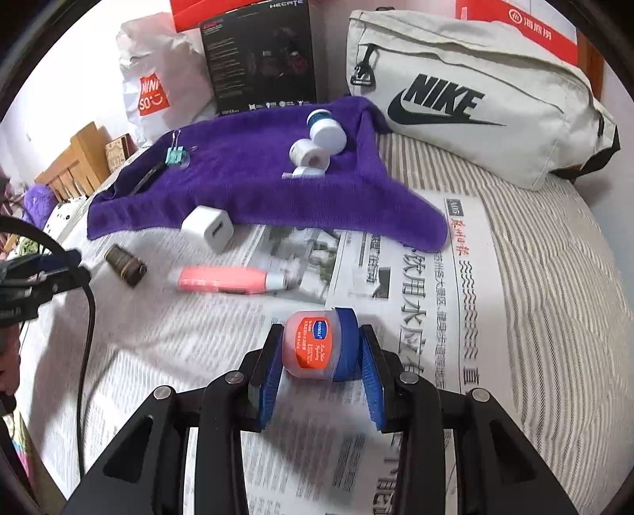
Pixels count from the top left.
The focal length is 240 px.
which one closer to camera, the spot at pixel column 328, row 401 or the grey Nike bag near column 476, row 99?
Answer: the spot at pixel column 328, row 401
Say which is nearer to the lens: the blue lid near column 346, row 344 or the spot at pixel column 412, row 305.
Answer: the blue lid near column 346, row 344
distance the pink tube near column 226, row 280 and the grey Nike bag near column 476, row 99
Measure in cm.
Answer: 29.7 cm
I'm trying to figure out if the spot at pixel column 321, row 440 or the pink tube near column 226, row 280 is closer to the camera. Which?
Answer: the spot at pixel column 321, row 440
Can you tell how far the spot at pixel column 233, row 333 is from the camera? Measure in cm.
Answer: 13.1 cm
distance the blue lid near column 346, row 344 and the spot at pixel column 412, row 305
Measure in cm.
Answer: 5.3 cm
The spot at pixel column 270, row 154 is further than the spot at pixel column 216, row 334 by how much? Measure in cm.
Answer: 12.4 cm
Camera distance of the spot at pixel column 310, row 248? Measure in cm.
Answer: 16.8 cm
